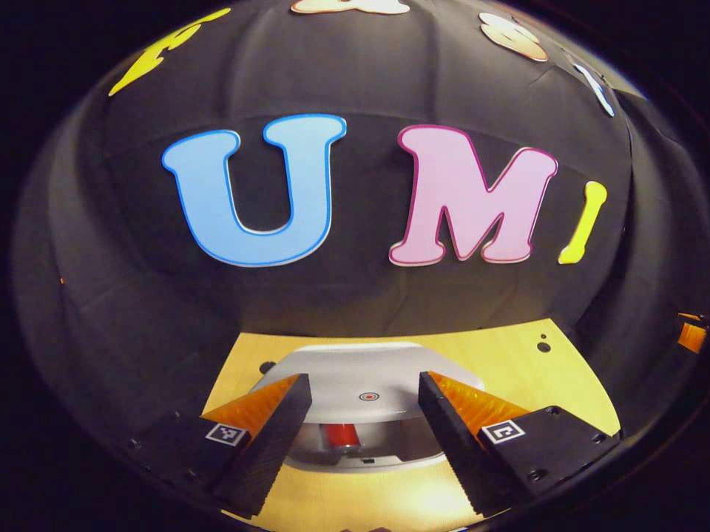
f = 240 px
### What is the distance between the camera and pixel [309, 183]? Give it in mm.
~367 millimeters

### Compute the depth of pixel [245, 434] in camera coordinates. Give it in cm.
~6.4 centimeters

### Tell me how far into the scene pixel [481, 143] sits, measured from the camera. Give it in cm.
~33.5 centimeters

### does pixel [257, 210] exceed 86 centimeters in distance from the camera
no

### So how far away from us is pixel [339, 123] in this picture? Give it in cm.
~31.2 centimeters

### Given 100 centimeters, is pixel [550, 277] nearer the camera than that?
yes

